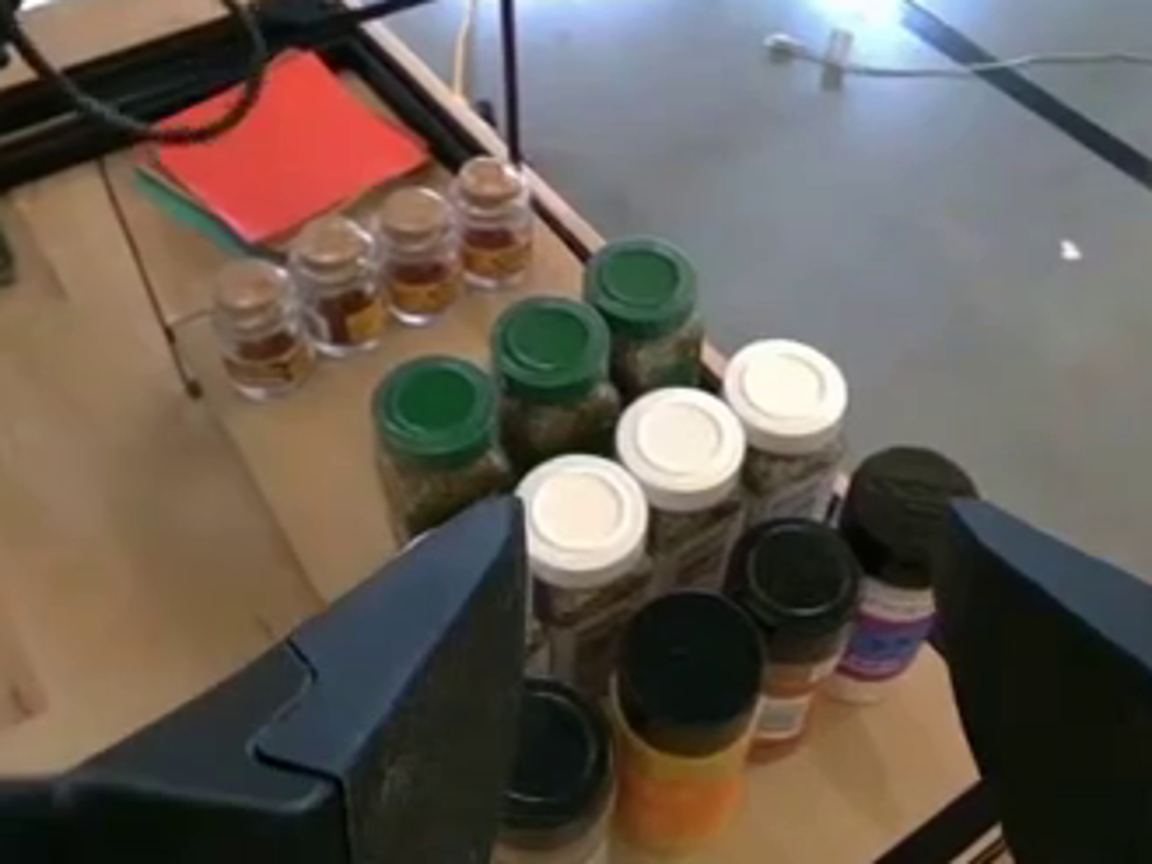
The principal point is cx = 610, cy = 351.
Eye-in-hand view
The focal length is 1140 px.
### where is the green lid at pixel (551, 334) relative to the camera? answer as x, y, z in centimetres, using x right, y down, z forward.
(-2.9, -0.6, 42.0)

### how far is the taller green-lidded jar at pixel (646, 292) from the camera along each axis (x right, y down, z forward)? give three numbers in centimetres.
(0.6, -2.2, 43.8)

